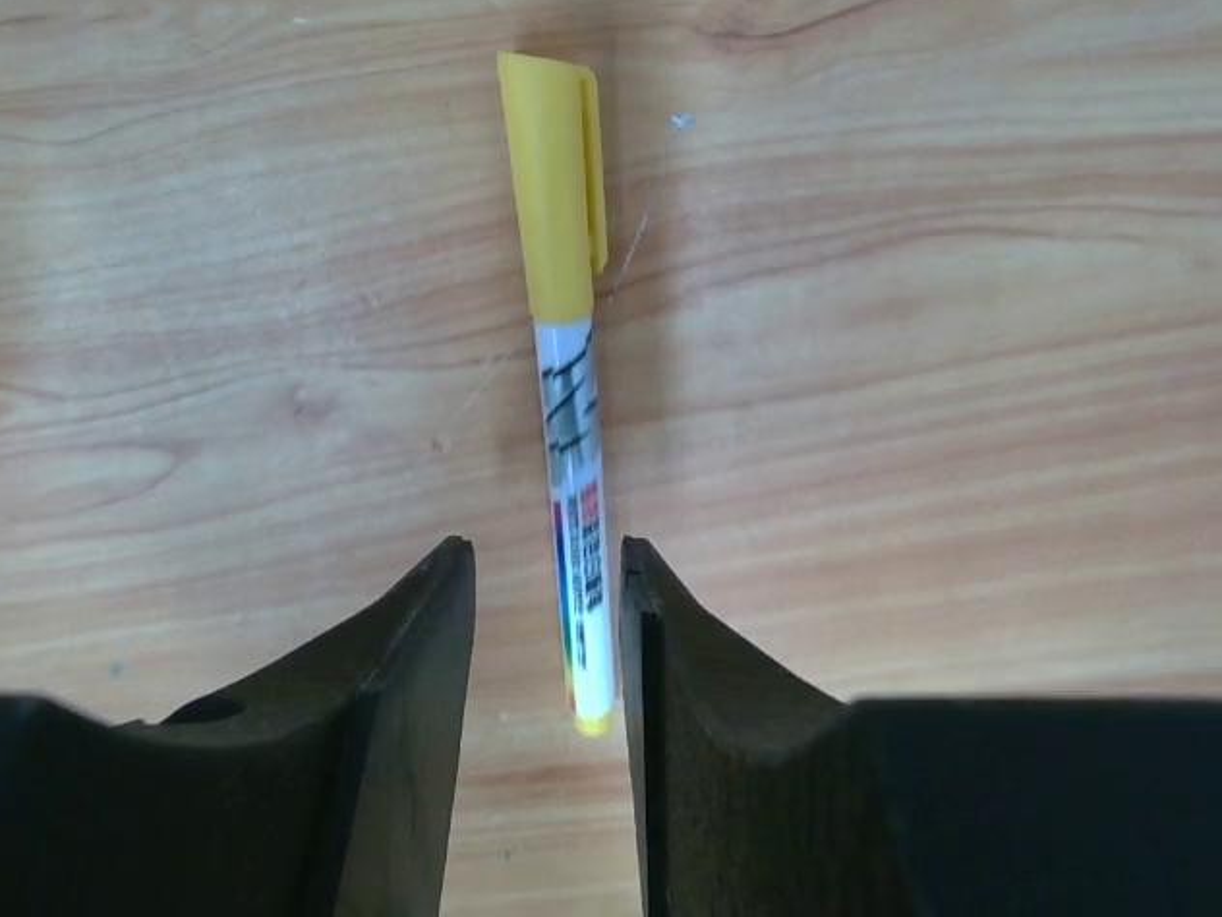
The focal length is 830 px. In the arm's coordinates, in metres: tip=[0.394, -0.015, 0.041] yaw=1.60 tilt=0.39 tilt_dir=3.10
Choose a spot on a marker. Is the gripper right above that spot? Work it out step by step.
Marker: at (550, 89)
Going straight down, the gripper lands at: (547, 521)
Error right in the image ≈ 0.002 m
Error up in the image ≈ 0.077 m
Image right, in the arm's axes = (cos(yaw), sin(yaw)) = (cos(1.60), sin(1.60)) = (-0.029, 1.000)
Image up, in the arm's axes = (-sin(yaw), cos(yaw)) = (-1.000, -0.029)
Move = error right · image right + error up · image up = 0.002 · (-0.029, 1.000) + 0.077 · (-1.000, -0.029) = (-0.077, 0.000) m
Target = tip + move = (0.394, -0.015) + (-0.077, 0.000) = (0.317, -0.015) m
Distance to move = √((-0.077)² + 0.000²) = 0.077 m
Lined up (within 0.02 m)? 0.077 ≥ 0.02, so no
